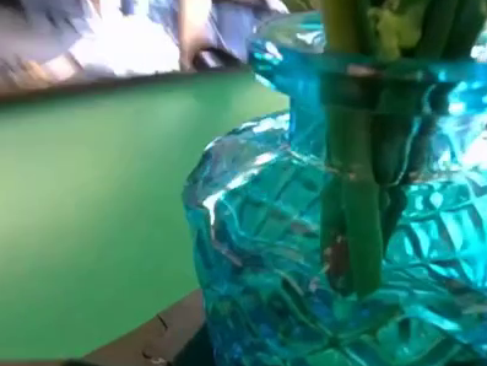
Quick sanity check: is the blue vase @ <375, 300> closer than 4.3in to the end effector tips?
yep
